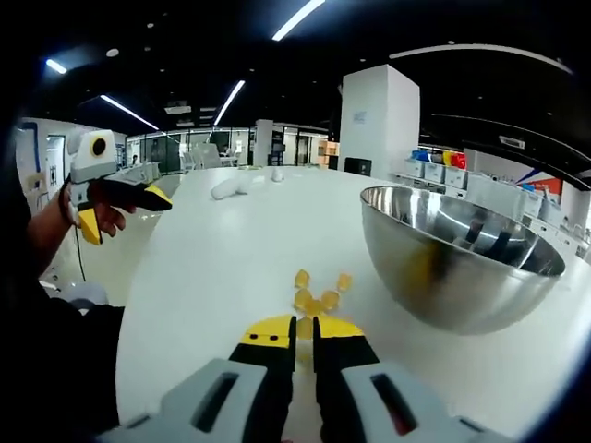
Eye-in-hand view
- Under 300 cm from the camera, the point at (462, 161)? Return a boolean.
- True
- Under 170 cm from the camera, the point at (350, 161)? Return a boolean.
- False
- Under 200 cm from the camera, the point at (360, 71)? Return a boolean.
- False
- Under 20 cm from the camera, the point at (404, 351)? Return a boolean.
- True
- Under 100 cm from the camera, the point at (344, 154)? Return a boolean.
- False
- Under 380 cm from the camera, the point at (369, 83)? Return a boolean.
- True
